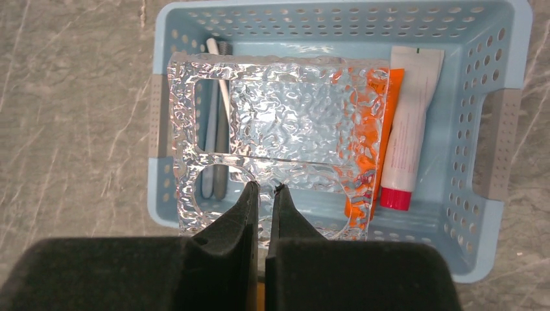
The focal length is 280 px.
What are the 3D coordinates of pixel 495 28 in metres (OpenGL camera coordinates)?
(0.166, 0.098, -0.215)

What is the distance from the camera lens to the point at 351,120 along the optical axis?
125 millimetres

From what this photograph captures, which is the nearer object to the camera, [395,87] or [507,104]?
[507,104]

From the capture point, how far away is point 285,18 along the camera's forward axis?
25.9cm

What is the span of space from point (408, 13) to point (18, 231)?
2.001 feet

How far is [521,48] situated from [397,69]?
9.3 cm

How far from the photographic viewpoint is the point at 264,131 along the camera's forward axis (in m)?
0.14

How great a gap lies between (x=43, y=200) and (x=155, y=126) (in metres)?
0.30

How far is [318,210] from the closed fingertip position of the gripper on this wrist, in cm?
17.8

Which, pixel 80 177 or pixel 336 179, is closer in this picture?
pixel 336 179

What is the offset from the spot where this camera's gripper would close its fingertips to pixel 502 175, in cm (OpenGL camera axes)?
(16.3, 0.4, -4.8)

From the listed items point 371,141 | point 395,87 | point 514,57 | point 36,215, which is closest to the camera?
point 371,141

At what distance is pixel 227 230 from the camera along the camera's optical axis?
3.33 inches

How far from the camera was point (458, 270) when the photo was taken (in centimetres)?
21.3

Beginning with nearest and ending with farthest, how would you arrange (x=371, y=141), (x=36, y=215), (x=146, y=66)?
(x=371, y=141), (x=146, y=66), (x=36, y=215)

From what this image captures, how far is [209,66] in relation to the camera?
0.13 meters

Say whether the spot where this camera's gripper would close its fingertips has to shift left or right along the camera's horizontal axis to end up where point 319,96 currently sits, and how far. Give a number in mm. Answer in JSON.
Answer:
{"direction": "right", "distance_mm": 23}

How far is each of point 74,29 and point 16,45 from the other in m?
0.11

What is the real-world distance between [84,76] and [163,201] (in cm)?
24.6

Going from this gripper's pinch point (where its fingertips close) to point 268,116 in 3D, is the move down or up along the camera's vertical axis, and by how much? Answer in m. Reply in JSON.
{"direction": "up", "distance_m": 0.036}

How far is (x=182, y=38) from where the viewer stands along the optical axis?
11.05 inches

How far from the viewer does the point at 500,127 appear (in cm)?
19.6

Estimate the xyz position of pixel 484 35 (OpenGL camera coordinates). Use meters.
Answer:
(0.169, 0.098, -0.230)

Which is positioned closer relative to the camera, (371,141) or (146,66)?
(371,141)

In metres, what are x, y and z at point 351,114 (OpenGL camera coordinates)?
(0.031, 0.018, -0.124)

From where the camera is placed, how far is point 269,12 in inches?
9.88

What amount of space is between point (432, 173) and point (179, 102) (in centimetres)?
25.5
